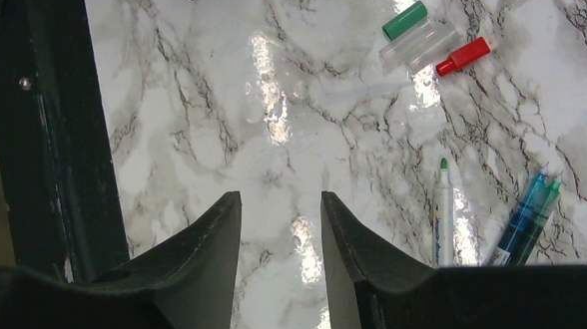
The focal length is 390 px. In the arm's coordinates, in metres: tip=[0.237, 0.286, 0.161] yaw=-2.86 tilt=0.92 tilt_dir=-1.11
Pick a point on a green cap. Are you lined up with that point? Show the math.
Green cap: at (414, 13)
Where the gripper would land if lowered straight down: (334, 180)
Error right in the picture ≈ 0.059 m
Error up in the picture ≈ 0.114 m
Picture right, in the arm's axes = (cos(yaw), sin(yaw)) = (cos(-2.86), sin(-2.86)) = (-0.961, -0.278)
Picture up, in the arm's axes = (-sin(yaw), cos(yaw)) = (0.278, -0.961)
Move = error right × picture right + error up × picture up = 0.059 × (-0.961, -0.278) + 0.114 × (0.278, -0.961) = (-0.025, -0.126) m
New position = tip + move = (0.237, 0.286) + (-0.025, -0.126) = (0.212, 0.160) m
Length of the move = √((-0.025)² + (-0.126)²) = 0.128 m
Lined up (within 0.02 m)? 0.128 ≥ 0.02, so no
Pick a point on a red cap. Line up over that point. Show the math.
Red cap: at (471, 52)
Where the gripper would land if lowered straight down: (334, 180)
Error right in the picture ≈ 0.094 m
Error up in the picture ≈ 0.084 m
Picture right, in the arm's axes = (cos(yaw), sin(yaw)) = (cos(-2.86), sin(-2.86)) = (-0.961, -0.278)
Picture up, in the arm's axes = (-sin(yaw), cos(yaw)) = (0.278, -0.961)
Move = error right × picture right + error up × picture up = 0.094 × (-0.961, -0.278) + 0.084 × (0.278, -0.961) = (-0.067, -0.107) m
New position = tip + move = (0.237, 0.286) + (-0.067, -0.107) = (0.170, 0.179) m
Length of the move = √((-0.067)² + (-0.107)²) = 0.126 m
Lined up to begin with (within 0.02 m)? 0.126 ≥ 0.02, so no
